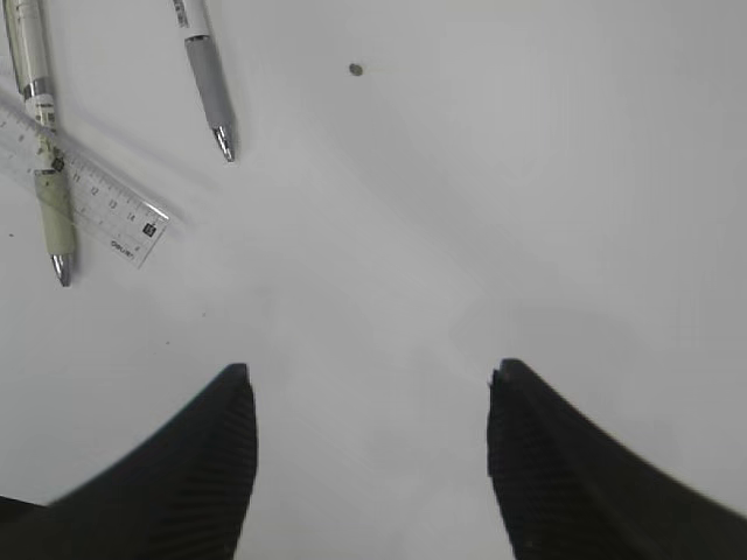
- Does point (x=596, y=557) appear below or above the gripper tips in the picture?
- below
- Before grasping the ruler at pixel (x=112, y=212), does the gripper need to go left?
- yes
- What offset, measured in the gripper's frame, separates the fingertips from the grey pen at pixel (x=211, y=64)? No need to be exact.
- left 3 inches / up 2 inches / forward 7 inches
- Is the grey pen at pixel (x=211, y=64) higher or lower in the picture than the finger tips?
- higher
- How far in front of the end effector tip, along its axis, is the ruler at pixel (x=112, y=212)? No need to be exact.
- 6 inches
